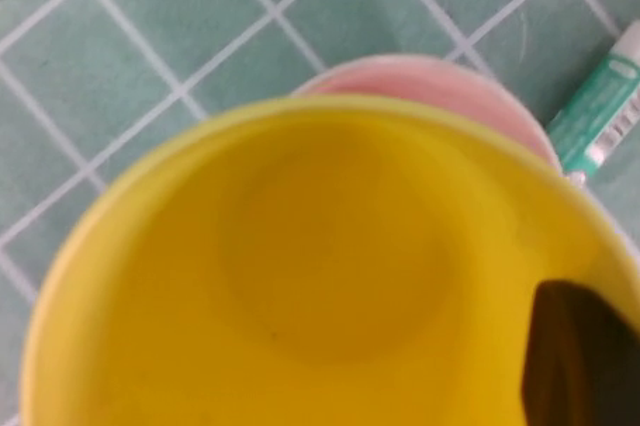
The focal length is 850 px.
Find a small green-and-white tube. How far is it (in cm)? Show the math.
Position in the image: (611, 104)
Edge pixels: (588, 78), (638, 119)
Apparent span = sqrt((638 - 588)**2 + (119 - 78)**2) = 65 px
Real span ~ 2.1 cm
Depth = focal length * real span / apparent span = 850 * 2.1 / 65 = 27.5 cm
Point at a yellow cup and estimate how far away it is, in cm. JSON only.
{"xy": [322, 283], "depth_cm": 16.9}
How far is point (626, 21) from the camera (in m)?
0.29
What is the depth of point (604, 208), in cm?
29.9
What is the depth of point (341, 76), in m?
0.21
